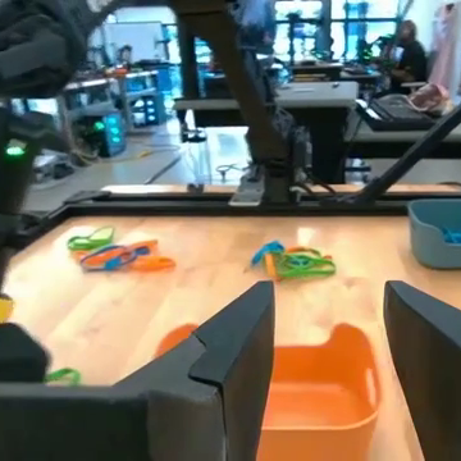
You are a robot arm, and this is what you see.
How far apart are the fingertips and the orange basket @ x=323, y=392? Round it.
24 centimeters

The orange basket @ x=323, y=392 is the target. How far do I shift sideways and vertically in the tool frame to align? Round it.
right 1 centimeter, then down 17 centimeters

